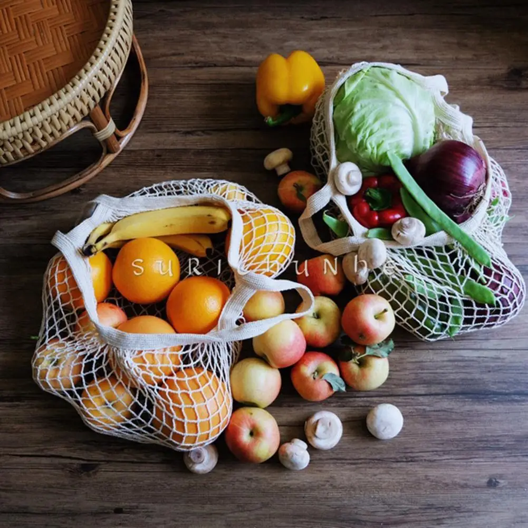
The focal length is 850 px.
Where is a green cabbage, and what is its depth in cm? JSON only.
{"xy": [381, 118], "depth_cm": 100.1}
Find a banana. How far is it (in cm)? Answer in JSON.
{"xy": [164, 224], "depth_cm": 99.6}
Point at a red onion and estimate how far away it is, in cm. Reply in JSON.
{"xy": [451, 176], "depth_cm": 98.4}
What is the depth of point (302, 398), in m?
1.03
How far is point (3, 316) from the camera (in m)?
1.07
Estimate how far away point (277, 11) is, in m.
1.20
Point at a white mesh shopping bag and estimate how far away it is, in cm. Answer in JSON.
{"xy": [159, 363], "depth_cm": 93.8}
